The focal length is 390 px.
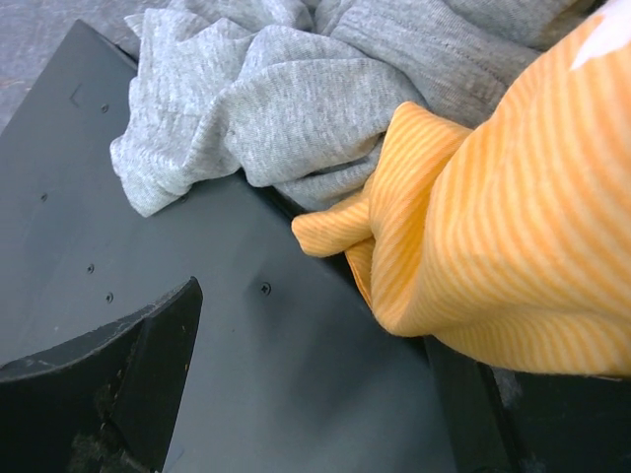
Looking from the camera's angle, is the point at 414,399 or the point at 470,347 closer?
the point at 470,347

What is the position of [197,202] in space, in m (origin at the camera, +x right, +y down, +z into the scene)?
(-0.056, -0.017, 0.185)

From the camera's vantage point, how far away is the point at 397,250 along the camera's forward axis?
9.0cm

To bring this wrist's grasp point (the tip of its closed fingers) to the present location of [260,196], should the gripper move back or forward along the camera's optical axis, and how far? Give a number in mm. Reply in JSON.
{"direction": "forward", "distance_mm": 22}

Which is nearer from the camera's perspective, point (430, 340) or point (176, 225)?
point (430, 340)

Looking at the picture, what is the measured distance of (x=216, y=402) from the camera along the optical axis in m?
0.166

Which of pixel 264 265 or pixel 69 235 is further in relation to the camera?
pixel 69 235

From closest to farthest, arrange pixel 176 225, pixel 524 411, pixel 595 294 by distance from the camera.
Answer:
pixel 595 294
pixel 524 411
pixel 176 225

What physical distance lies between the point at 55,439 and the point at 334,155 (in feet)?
0.342

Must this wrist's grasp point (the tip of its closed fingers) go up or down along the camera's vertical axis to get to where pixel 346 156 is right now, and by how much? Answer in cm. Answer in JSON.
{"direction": "up", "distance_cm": 4.8}

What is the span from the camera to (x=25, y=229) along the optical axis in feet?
0.783

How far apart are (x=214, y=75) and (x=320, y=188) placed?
2.89 inches

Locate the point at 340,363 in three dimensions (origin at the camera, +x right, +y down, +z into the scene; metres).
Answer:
(0.010, 0.047, 0.146)

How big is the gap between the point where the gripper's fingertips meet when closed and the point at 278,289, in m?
0.017

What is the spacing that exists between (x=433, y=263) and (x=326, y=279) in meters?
0.088

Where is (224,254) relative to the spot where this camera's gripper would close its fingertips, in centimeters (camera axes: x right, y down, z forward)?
(-3.8, -1.3, 2.5)

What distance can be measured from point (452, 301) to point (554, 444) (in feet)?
0.104

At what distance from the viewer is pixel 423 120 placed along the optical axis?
0.097 m

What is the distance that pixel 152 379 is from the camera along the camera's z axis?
0.105m

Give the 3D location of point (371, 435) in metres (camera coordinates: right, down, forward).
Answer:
(0.021, 0.071, 0.137)

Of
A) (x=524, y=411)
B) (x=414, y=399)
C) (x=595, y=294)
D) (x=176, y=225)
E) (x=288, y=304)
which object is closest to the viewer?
(x=595, y=294)

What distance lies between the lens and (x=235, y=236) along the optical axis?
173 mm

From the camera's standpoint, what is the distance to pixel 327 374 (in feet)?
0.482

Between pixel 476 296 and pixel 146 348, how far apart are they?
0.083m

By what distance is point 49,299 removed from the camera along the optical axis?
220mm

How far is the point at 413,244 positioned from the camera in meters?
0.088

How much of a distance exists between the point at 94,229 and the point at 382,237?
7.20 inches
